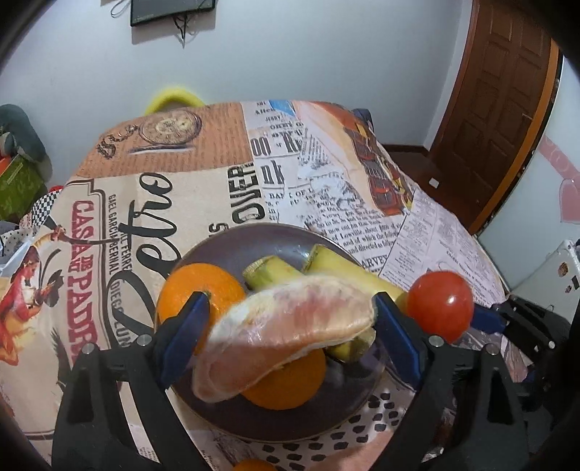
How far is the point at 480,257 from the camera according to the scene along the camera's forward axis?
270 mm

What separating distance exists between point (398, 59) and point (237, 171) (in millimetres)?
1561

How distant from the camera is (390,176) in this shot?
1.190 feet

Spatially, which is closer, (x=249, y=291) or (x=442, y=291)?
(x=442, y=291)

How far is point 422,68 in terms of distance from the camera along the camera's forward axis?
3.736ft

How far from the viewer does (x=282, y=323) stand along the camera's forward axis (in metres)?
0.092

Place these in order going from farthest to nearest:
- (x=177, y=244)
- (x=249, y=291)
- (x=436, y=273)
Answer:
(x=177, y=244) > (x=249, y=291) > (x=436, y=273)

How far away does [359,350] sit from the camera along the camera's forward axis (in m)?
0.141

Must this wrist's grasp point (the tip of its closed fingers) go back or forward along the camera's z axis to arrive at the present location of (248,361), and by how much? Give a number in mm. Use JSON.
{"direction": "back", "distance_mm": 45}

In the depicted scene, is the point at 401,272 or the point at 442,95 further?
the point at 442,95

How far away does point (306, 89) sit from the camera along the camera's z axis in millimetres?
1106

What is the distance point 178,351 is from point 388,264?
0.223 m

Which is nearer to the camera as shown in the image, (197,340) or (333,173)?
(197,340)

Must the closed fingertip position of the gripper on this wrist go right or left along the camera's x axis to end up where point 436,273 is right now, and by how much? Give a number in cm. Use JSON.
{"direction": "right", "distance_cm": 9.1}

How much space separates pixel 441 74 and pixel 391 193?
6.306 ft

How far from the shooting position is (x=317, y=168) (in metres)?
0.327

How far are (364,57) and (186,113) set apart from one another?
1.240 m

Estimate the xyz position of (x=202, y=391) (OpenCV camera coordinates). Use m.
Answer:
(-0.043, 0.077, 0.082)

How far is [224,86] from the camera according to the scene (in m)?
0.936

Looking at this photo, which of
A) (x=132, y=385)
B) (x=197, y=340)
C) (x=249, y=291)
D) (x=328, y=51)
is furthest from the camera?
(x=328, y=51)

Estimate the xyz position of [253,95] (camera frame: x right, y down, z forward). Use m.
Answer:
(-0.203, -0.748, 1.032)

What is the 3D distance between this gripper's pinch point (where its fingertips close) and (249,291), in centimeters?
6.6

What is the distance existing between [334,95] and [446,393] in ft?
4.858

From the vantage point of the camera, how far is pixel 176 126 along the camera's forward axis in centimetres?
36.1

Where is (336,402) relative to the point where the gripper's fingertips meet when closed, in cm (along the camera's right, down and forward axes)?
(3.5, 9.4, 0.1)

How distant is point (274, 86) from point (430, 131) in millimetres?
1551

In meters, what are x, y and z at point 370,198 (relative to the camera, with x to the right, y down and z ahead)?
(0.112, -0.049, 0.300)
